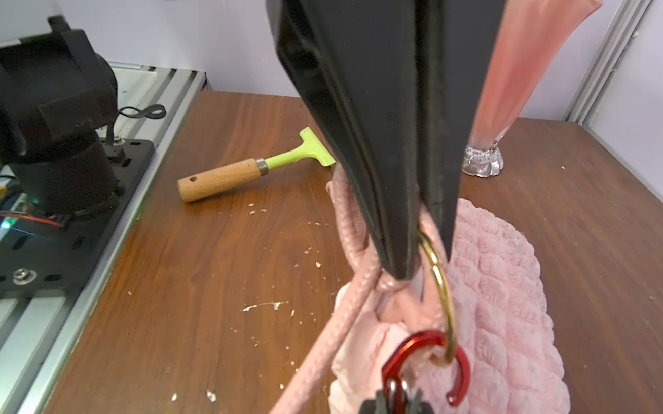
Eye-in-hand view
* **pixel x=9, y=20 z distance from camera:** 278 mm
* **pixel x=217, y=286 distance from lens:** 338 mm
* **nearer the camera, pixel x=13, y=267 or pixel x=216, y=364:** Pixel x=216, y=364
